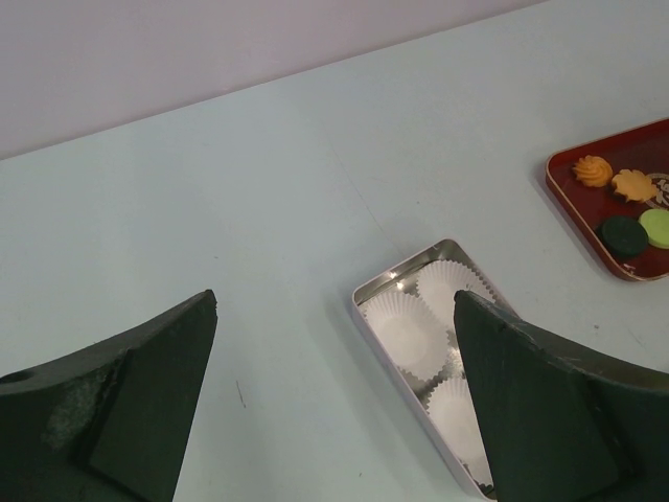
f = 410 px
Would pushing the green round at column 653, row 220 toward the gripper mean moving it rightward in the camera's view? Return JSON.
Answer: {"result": "no"}
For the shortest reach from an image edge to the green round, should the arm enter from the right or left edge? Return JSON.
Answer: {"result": "right"}
